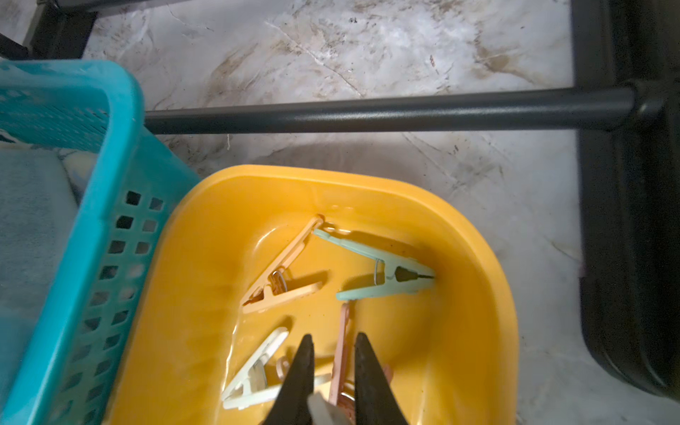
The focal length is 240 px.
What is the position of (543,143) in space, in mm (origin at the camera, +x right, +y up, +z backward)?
(120, 36, -137)

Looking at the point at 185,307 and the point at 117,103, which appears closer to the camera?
the point at 117,103

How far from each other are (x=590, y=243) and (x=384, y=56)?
6.65 inches

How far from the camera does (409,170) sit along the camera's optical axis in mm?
158

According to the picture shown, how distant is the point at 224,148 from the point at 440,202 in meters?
0.189

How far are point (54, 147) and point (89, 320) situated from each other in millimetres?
176

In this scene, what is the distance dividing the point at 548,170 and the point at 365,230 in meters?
0.108

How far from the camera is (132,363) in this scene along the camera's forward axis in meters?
0.115

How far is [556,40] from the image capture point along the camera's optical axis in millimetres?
151

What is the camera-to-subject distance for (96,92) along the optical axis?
0.360ft

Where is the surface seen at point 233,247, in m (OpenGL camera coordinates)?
(-0.070, -0.023, -0.163)

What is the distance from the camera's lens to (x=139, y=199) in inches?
4.42

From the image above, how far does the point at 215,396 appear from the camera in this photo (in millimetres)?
162

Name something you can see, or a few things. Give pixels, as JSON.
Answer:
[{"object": "yellow tray", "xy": [367, 180]}]

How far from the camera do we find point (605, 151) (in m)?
0.118

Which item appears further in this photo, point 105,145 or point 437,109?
point 437,109

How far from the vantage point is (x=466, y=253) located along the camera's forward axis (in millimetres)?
86

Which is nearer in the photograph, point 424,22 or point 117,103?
point 117,103
